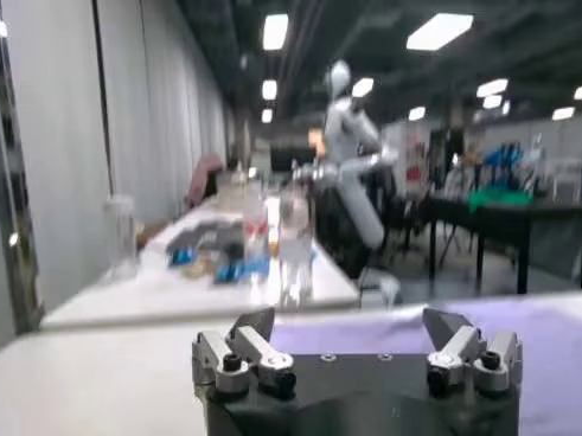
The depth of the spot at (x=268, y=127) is 508.7 centimeters.
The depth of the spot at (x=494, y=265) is 287.9 centimeters.
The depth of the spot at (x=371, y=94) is 522.6 centimeters.
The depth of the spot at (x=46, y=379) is 47.7 centimeters.
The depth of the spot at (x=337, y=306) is 63.8 centimeters.
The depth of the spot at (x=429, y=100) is 504.7 centimeters.
